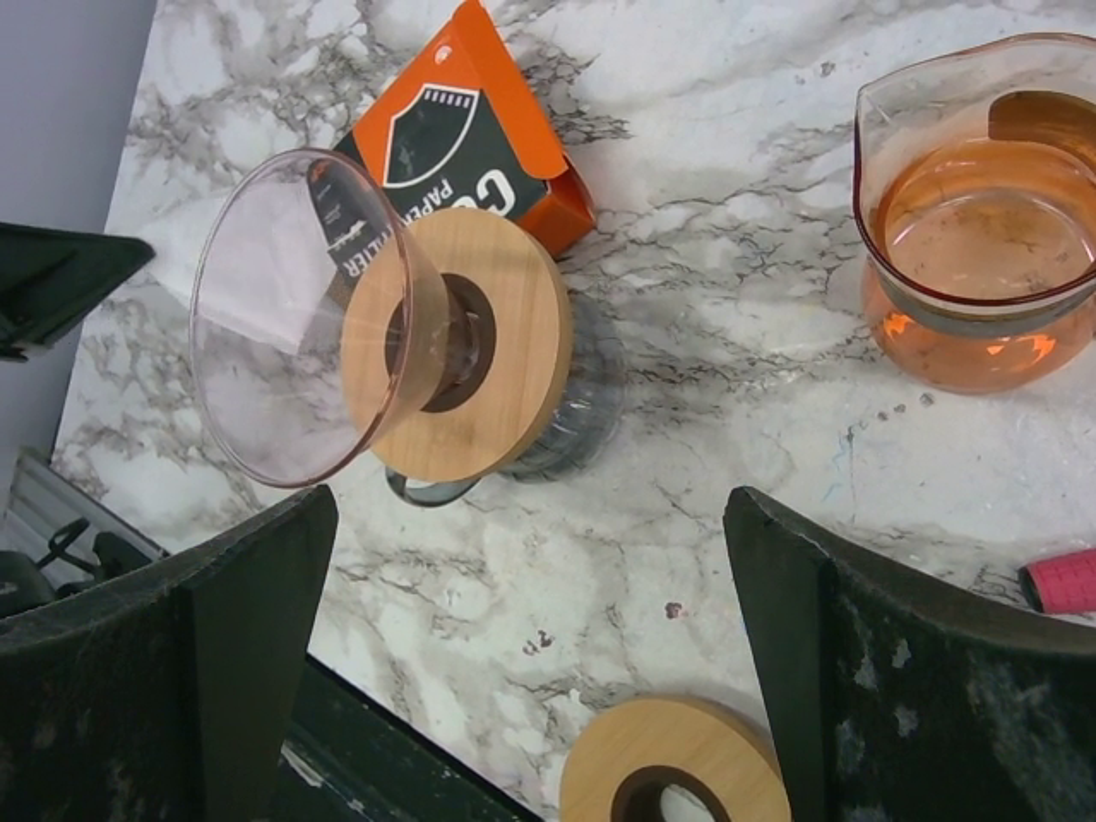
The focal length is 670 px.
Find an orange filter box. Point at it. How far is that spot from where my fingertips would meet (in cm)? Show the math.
Where the fingertips would meet: at (526, 504), depth ≈ 14.9 cm
Orange filter box: at (458, 132), depth ≈ 36.3 cm
Ahead = object depth - fingertip depth = 36.3 - 14.9 = 21.4 cm
Right of the fingertips ≈ -4.6 cm
Down from the fingertips ≈ -17.3 cm
Distance = √(ahead² + right² + down²) = √(21.4² + (-4.6)² + (-17.3)²) = 27.9 cm
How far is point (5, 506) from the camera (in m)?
0.715
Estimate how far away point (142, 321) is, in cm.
61.1
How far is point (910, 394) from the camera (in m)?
0.294
